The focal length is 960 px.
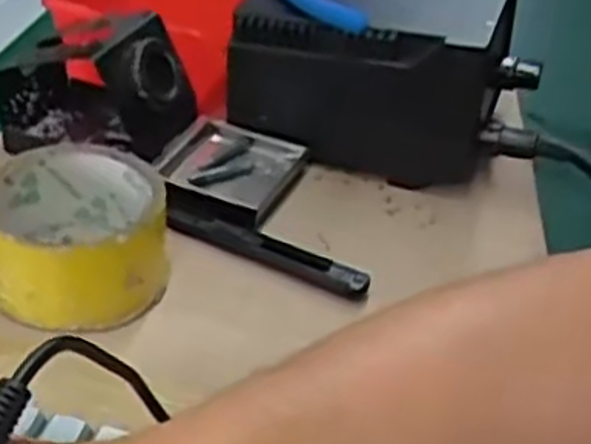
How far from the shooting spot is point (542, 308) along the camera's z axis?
336mm

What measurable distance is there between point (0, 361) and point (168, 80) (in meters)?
0.18

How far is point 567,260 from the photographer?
1.207 feet

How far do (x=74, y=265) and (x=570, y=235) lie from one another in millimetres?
318

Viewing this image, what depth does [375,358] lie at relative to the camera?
320mm

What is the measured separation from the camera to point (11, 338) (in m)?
0.41

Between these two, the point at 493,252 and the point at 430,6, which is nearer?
the point at 493,252

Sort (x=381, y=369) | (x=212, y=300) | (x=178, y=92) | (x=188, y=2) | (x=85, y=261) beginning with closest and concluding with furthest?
(x=381, y=369) → (x=85, y=261) → (x=212, y=300) → (x=178, y=92) → (x=188, y=2)

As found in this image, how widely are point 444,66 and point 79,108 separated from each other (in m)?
0.21

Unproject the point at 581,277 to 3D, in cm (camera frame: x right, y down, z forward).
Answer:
(10.0, 2.0, 34.9)

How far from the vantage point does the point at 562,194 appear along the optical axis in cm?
55.3

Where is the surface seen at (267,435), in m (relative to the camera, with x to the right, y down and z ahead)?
(-0.008, 0.065, 0.289)

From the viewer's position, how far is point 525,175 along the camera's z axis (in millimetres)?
532

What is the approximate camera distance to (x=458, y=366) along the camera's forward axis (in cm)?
32.5

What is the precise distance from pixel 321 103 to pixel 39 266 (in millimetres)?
194

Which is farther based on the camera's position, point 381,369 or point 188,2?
point 188,2

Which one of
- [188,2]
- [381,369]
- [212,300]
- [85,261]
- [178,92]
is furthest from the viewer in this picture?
[188,2]

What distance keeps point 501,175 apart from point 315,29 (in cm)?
12.8

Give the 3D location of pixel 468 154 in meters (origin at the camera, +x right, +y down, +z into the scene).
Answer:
(0.092, -0.035, 0.526)

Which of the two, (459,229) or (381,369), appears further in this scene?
(459,229)

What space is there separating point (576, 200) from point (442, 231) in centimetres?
8.5

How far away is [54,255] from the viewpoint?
39.5cm

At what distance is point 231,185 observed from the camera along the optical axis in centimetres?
51.5
